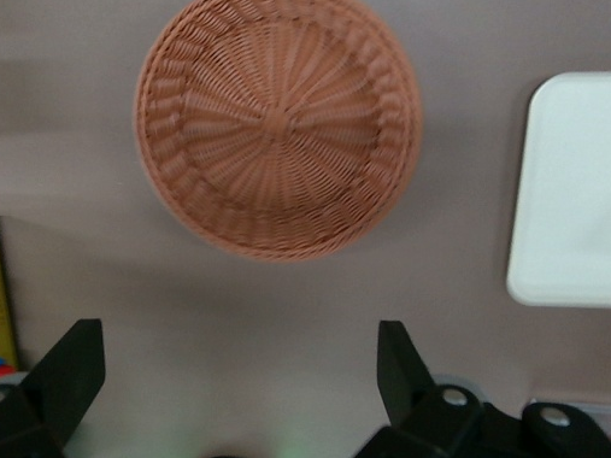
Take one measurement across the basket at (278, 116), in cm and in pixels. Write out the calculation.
Physical size ~ 28.8 cm
Opposite edges: (150, 49), (404, 185)
Size in pixels = sqrt((404 - 150)**2 + (185 - 49)**2) = 288 px
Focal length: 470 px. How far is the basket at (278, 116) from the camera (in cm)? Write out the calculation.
Depth = focal length * physical size / size in pixels = 470 * 28.8 / 288 = 47.0 cm
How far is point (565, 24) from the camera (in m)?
0.468
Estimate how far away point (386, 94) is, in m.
0.476
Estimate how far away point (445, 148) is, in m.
0.516
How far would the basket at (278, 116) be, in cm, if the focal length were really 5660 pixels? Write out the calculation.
Depth = focal length * physical size / size in pixels = 5660 * 28.8 / 288 = 566.0 cm
